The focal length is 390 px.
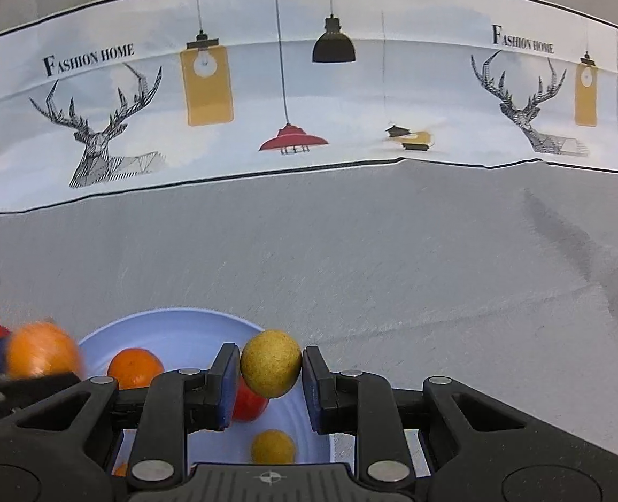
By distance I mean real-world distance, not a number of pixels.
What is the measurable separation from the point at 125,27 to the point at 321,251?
38.6cm

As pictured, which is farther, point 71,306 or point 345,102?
point 345,102

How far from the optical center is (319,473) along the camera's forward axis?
0.188 feet

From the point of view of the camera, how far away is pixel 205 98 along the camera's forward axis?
49.7 cm

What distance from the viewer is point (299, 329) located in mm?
296

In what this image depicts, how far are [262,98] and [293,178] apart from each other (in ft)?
0.521

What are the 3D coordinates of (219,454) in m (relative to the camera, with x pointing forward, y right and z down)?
(0.224, -0.054, 0.128)

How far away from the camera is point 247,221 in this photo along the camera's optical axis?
378 millimetres

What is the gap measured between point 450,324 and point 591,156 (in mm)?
454

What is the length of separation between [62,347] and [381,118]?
476 mm

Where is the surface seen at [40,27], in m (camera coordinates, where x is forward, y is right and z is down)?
(0.381, -0.345, -0.302)

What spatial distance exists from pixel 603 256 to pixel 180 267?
0.426 m

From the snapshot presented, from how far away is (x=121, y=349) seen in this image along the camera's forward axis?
0.863ft

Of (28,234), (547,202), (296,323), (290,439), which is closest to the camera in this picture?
(290,439)

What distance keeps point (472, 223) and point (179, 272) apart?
0.284m

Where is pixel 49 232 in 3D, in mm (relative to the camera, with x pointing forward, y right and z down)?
(363, -274, -21)

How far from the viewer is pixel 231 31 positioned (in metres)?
0.456

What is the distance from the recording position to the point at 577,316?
30.4 centimetres

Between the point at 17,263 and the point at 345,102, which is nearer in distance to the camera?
the point at 17,263

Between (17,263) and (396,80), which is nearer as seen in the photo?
(17,263)

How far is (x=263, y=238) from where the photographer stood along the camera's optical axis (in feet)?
1.190

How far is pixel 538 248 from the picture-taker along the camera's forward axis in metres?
0.357

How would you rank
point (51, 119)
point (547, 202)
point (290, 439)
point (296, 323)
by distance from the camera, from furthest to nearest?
1. point (51, 119)
2. point (547, 202)
3. point (296, 323)
4. point (290, 439)
